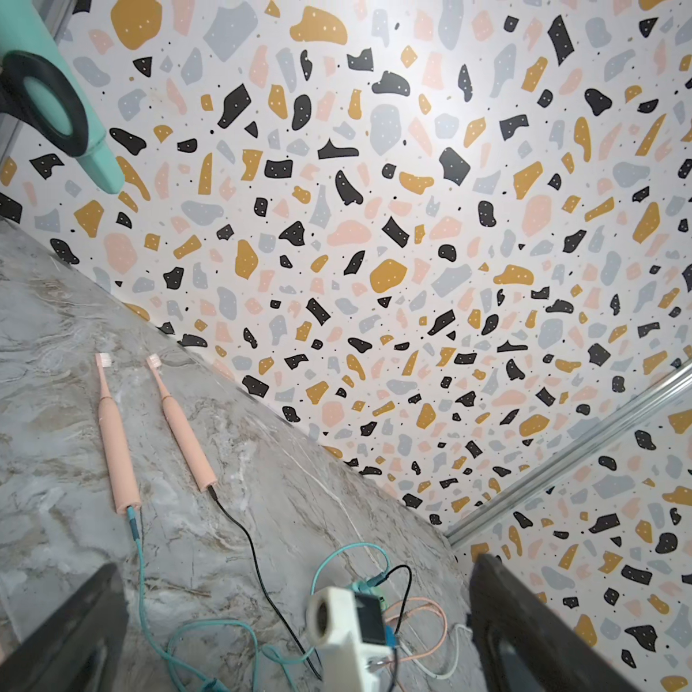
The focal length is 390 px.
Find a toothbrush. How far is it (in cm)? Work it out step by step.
Position in the image: (173, 412)
Endpoints: (148, 358), (209, 487)
Span in pixels = √((209 - 148)² + (487 - 358)²) = 143 px
Real span ≈ 20.5 cm
Depth = focal length · real span / span in pixels = 390 · 20.5 / 143 = 55.9 cm
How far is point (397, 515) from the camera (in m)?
0.854
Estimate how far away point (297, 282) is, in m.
0.693
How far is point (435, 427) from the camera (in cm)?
86.9
